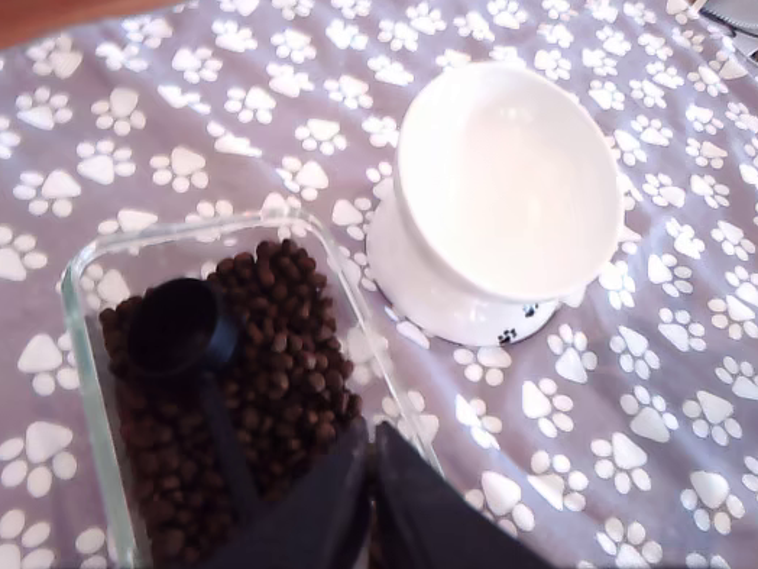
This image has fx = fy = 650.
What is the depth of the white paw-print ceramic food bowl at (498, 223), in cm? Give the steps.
Physical span ≈ 15.2 cm
Edges: (460, 343), (543, 79)
Apparent span = sqrt((543 - 460)^2 + (343 - 79)^2) = 277 px
Depth = focal length * physical span / apparent span = 650 * 15.2 / 277 = 35.7 cm
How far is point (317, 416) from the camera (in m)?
0.283
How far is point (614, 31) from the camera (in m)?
0.571
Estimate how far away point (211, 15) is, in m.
0.462
